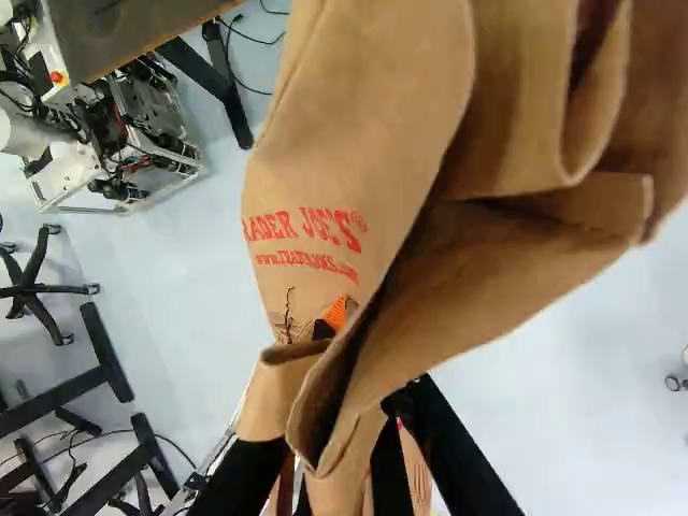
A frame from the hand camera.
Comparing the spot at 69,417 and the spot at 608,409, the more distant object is the spot at 69,417.
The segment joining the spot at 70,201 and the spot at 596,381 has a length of 2.3 metres.
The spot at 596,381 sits 1.1 metres from the camera.
